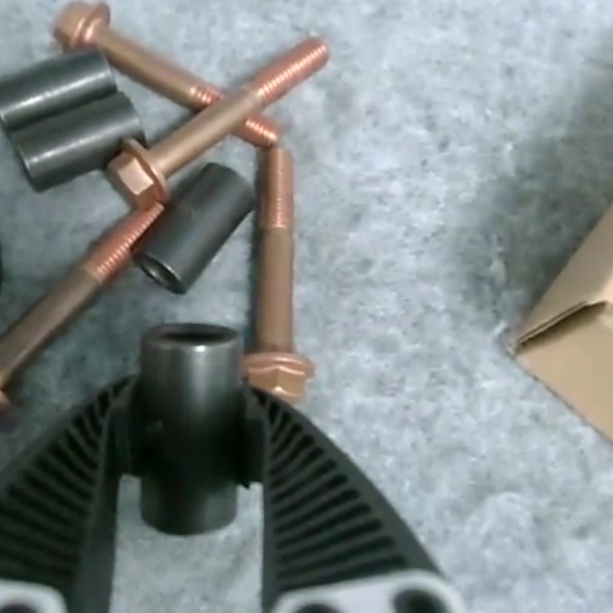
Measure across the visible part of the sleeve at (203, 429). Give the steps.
True span: about 2.5 cm
Edges: (127, 427), (262, 431)
Span in pixels = sqrt((262 - 127)^2 + (431 - 427)^2) = 135 px
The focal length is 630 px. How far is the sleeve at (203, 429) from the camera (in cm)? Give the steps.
Depth = focal length * true span / span in pixels = 630 * 2.5 / 135 = 11.7 cm
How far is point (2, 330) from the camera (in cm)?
16.2
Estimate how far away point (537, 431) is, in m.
0.166
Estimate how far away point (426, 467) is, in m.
0.159
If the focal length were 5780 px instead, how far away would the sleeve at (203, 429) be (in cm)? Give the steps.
Depth = focal length * true span / span in pixels = 5780 * 2.5 / 135 = 107.0 cm
